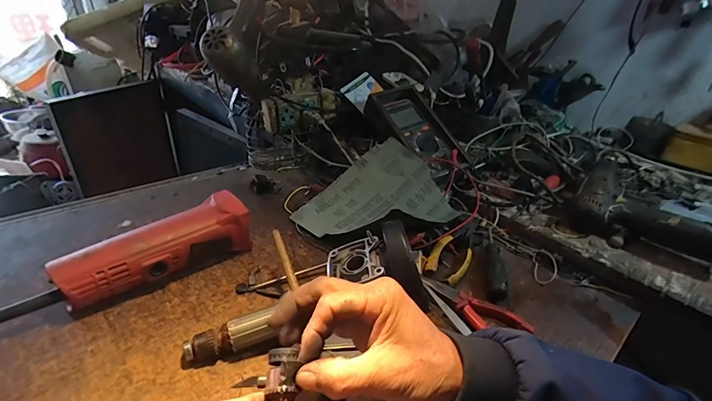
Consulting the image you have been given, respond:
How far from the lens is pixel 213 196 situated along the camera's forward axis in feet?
1.49

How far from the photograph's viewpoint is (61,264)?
1.126 feet

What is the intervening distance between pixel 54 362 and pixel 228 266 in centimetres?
17.8

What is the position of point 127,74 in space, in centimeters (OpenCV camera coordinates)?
(-126.5, -69.8, 197.7)

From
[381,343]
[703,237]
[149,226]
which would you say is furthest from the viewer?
[703,237]

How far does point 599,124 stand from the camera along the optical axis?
928 millimetres

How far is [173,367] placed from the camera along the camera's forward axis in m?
0.33

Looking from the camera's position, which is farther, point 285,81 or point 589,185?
point 285,81

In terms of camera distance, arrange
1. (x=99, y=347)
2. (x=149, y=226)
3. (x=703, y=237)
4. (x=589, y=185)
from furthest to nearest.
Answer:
(x=589, y=185) → (x=703, y=237) → (x=149, y=226) → (x=99, y=347)

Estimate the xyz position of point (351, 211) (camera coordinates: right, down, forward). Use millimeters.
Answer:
(-7, 17, 539)

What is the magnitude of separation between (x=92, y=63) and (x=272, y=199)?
2122 millimetres

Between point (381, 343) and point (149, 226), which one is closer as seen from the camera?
point (381, 343)

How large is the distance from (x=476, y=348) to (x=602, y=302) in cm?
32.1

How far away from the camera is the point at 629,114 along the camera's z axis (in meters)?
0.89

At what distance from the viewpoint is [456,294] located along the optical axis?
1.402 feet

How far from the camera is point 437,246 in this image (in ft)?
1.60

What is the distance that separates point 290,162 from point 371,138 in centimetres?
16.5

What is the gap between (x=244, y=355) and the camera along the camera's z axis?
13.40 inches

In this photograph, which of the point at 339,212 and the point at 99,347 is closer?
the point at 99,347

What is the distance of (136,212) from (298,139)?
29.7cm

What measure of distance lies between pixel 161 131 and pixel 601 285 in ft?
5.17

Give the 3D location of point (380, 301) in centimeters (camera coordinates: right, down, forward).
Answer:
(1.7, 7.0, 24.9)

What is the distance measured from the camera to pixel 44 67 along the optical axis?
200.9cm
